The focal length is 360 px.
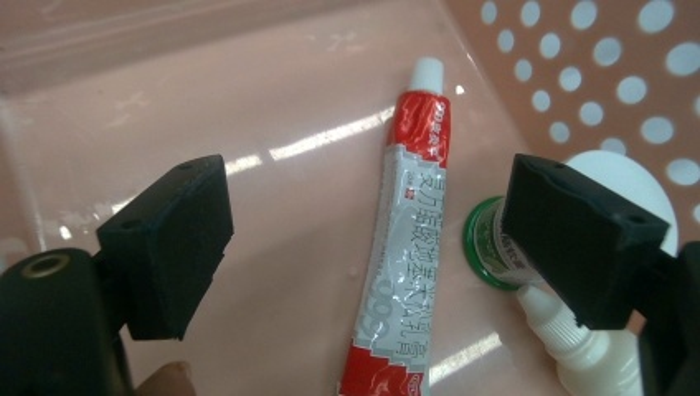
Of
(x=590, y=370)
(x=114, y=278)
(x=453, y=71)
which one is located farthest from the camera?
(x=453, y=71)

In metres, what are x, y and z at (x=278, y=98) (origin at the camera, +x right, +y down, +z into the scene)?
(-0.029, -0.042, 0.149)

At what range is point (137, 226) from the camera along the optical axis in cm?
6.3

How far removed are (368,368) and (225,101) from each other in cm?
11.5

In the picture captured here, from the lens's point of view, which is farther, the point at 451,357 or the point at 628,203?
the point at 451,357

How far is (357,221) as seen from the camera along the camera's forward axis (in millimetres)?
142

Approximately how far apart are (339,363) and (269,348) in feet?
0.083

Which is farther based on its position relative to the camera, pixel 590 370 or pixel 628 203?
pixel 590 370

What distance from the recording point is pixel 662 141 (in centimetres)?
11.2

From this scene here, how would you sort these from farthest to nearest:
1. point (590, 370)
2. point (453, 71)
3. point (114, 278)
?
point (453, 71), point (590, 370), point (114, 278)

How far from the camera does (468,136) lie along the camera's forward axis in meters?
0.160

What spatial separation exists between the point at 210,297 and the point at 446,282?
9.0 centimetres

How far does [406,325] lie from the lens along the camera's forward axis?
123mm

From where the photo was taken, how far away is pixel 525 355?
0.141 meters

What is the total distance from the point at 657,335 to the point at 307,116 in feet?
0.416

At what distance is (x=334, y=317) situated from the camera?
5.20 inches

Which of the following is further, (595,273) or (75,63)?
(75,63)

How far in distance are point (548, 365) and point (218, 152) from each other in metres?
0.155

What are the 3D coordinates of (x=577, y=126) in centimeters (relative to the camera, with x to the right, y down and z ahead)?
(8.7, -2.7, 13.6)

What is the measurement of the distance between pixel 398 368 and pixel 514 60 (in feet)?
0.432

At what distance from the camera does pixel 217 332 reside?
124 mm

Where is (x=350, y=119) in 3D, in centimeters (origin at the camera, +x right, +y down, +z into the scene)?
(0.1, -3.3, 15.2)

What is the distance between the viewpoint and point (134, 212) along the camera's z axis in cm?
6.7
